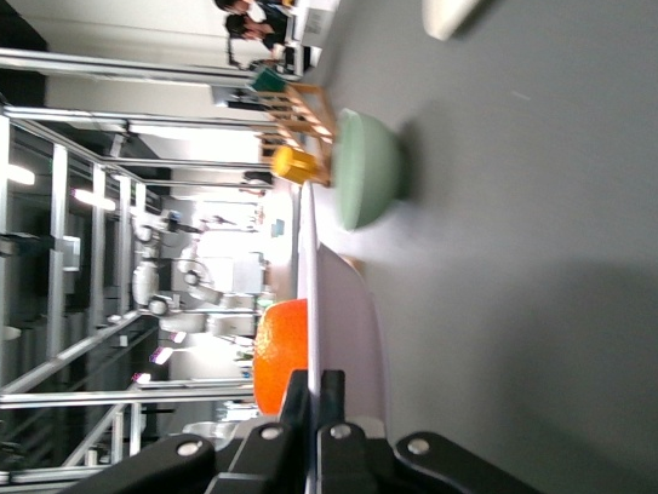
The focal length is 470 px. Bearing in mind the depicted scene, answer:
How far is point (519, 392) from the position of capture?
26.7 cm

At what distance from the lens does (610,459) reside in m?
0.199

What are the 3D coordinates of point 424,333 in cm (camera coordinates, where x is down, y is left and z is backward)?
(7.8, -8.6, -42.1)

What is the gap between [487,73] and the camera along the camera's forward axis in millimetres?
317

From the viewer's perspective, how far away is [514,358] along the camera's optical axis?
0.274 m

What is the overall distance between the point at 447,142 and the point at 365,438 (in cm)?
30.8

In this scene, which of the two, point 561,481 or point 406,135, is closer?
point 561,481

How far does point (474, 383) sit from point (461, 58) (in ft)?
0.801

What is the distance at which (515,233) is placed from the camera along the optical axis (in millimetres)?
277

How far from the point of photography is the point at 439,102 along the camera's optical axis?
15.74 inches

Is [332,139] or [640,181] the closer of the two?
[640,181]

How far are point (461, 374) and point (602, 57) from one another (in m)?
0.227

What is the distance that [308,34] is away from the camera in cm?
118.4

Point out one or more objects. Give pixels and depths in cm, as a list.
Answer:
- orange [281,357]: 21.4 cm
- plate [354,311]: 18.9 cm

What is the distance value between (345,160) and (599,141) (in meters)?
0.376

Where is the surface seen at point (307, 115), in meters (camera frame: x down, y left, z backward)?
(-0.286, 0.047, -1.015)

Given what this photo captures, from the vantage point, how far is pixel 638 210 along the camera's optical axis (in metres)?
0.188

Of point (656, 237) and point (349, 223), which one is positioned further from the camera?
point (349, 223)
